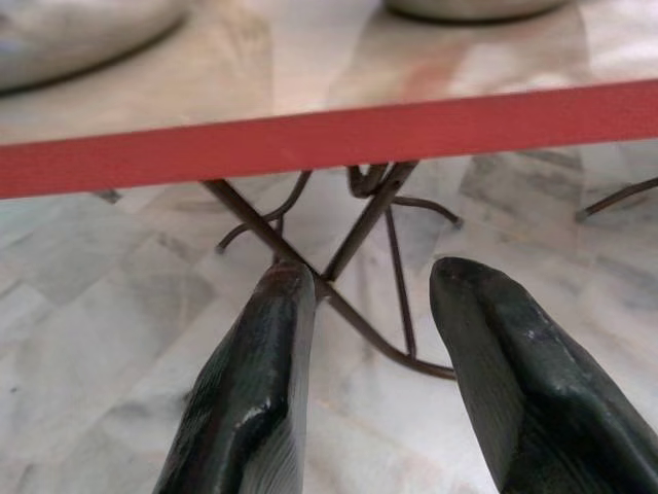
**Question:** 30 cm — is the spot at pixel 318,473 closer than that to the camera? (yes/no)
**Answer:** No

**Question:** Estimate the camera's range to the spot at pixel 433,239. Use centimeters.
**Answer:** ~107.3 cm

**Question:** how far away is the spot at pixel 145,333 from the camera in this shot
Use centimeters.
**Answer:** ~95.8 cm

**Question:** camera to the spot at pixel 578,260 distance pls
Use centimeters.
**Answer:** ~97.1 cm

